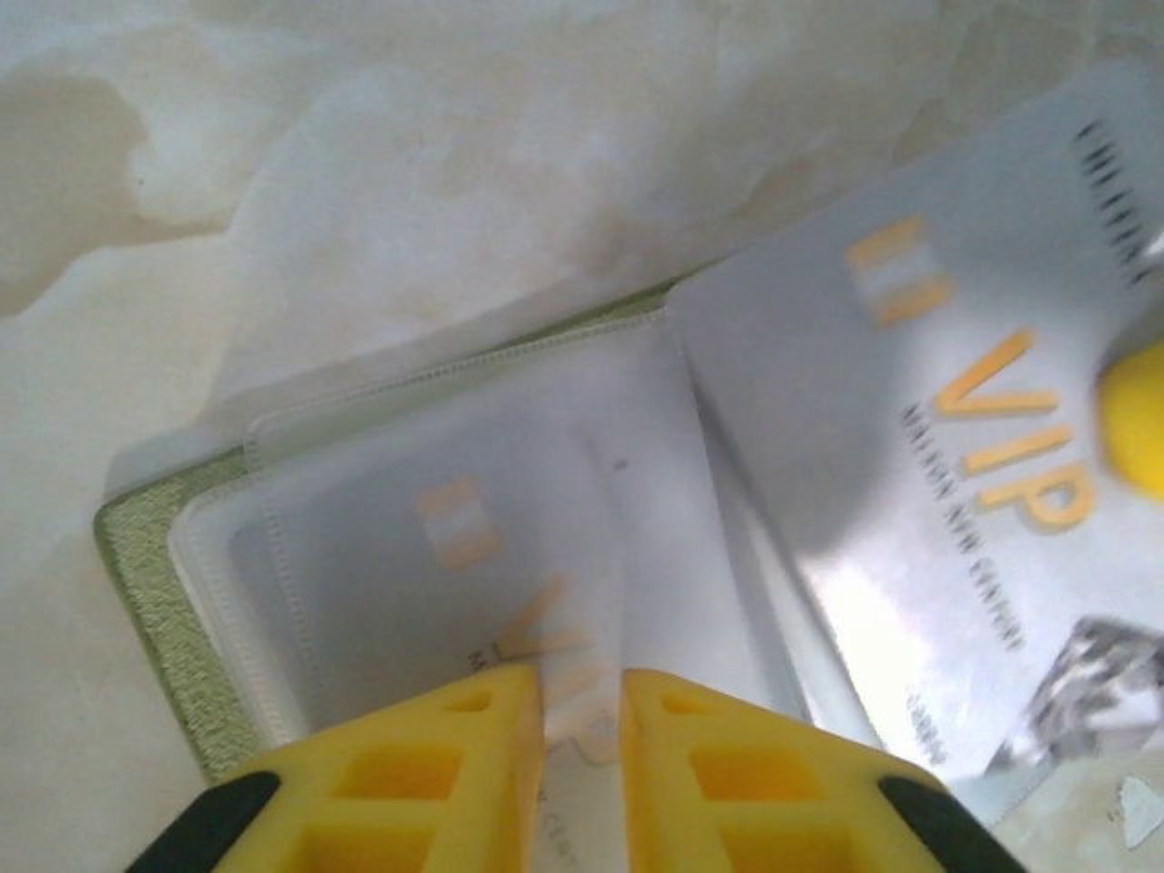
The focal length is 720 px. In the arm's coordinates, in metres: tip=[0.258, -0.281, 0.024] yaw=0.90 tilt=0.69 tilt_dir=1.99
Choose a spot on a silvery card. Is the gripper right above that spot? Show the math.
Silvery card: at (946, 364)
Going straight down, the gripper lands at: (576, 703)
Gap right in the picture ≈ 0.044 m
Gap up in the picture ≈ 0.045 m
Picture right, in the arm's axes = (cos(yaw), sin(yaw)) = (cos(0.90), sin(0.90)) = (0.622, 0.783)
Picture up, in the arm's axes = (-sin(yaw), cos(yaw)) = (-0.783, 0.622)
Move = gap right * picture right + gap up * picture up = 0.044 * (0.622, 0.783) + 0.045 * (-0.783, 0.622) = (-0.008, 0.062) m
New position = tip + move = (0.258, -0.281) + (-0.008, 0.062) = (0.250, -0.219) m
Distance to move = sqrt((-0.008)^2 + 0.062^2) = 0.063 m
Lined up (within 0.02 m)? 0.063 >= 0.02, so no
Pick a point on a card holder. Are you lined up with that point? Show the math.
Card holder: at (137, 548)
Going straight down, the gripper lands at: (576, 703)
Gap right in the picture ≈ -0.055 m
Gap up in the picture ≈ 0.021 m
Picture right, in the arm's axes = (cos(yaw), sin(yaw)) = (cos(0.90), sin(0.90)) = (0.622, 0.783)
Picture up, in the arm's axes = (-sin(yaw), cos(yaw)) = (-0.783, 0.622)
Move = gap right * picture right + gap up * picture up = -0.055 * (0.622, 0.783) + 0.021 * (-0.783, 0.622) = (-0.051, -0.030) m
New position = tip + move = (0.258, -0.281) + (-0.051, -0.030) = (0.207, -0.311) m
Distance to move = sqrt((-0.051)^2 + (-0.030)^2) = 0.059 m
Lined up (within 0.02 m)? 0.059 >= 0.02, so no
